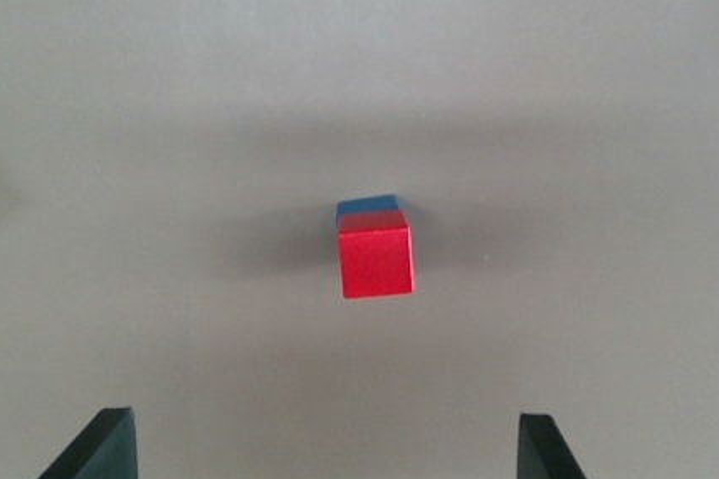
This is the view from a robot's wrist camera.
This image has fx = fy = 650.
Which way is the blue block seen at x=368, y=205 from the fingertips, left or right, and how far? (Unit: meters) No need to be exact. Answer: right: 0.01 metres
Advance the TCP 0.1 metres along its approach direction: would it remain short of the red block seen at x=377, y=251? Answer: yep
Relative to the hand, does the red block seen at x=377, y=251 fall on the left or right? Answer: right
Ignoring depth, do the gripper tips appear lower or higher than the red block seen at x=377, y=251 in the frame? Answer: lower
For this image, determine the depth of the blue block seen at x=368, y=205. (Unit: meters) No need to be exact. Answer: 0.51 metres
